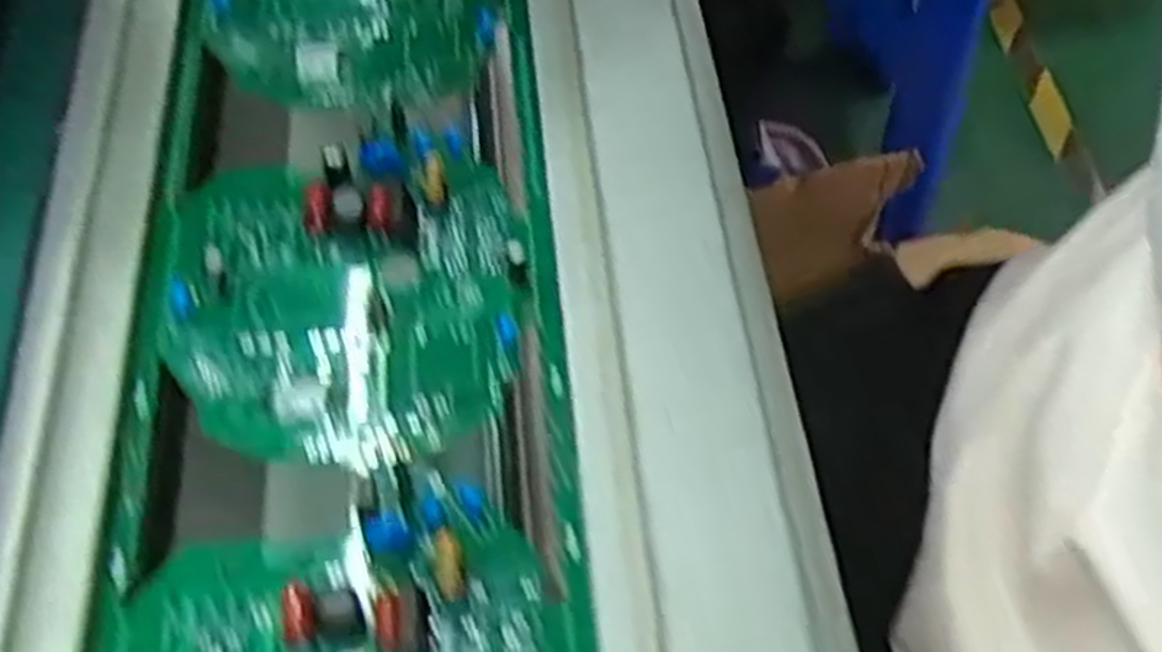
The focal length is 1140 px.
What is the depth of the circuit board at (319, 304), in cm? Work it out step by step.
Edge pixels: (160, 308), (517, 306)
True span ≈ 8.3 cm
Apparent span = √((517 − 160)² + (308 − 306)²) = 357 px
Distance from the camera = focal length × true span / apparent span = 1140 × 8.3 / 357 = 26.5 cm
